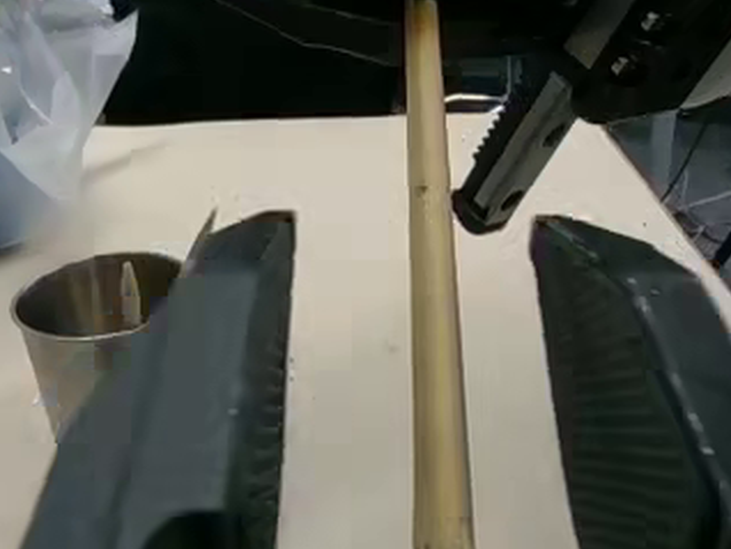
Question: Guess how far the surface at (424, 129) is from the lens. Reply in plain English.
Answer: From where the picture was taken, the surface at (424, 129) is about 124 mm away.

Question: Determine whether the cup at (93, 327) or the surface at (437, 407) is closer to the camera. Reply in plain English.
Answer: Comparing the cup at (93, 327) with the surface at (437, 407), the nearer to the camera is the surface at (437, 407).

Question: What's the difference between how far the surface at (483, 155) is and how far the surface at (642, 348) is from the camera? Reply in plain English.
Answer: The depth gap between the surface at (642, 348) and the farther surface at (483, 155) is 129 mm.

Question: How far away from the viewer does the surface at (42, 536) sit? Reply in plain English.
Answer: The distance from the camera to the surface at (42, 536) comes out to 63 mm.

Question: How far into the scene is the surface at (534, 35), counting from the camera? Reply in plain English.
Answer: The image puts the surface at (534, 35) at a depth of 180 mm.

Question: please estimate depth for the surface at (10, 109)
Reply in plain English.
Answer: The distance between the lens and the surface at (10, 109) is 485 mm.

